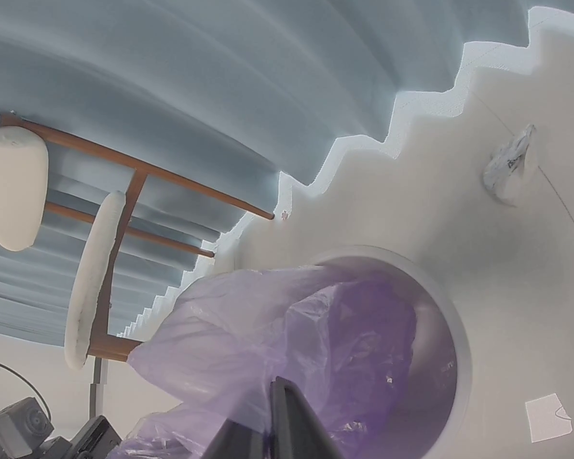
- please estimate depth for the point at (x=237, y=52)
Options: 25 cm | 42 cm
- 42 cm
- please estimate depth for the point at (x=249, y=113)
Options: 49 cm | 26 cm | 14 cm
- 49 cm
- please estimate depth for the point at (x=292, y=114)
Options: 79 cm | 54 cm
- 54 cm
